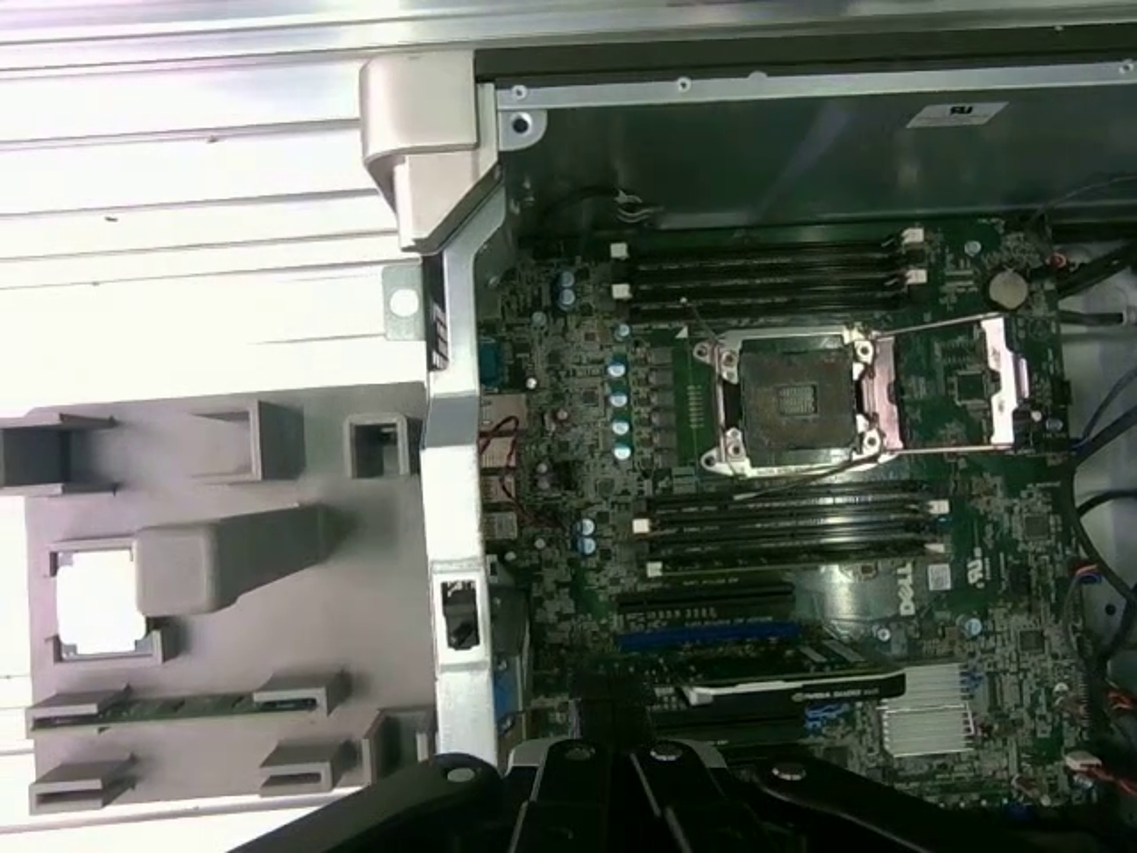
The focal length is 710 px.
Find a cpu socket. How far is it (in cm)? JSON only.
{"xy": [803, 400], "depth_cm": 35.8}
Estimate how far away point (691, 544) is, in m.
0.353
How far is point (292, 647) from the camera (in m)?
0.362
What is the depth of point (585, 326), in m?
0.360
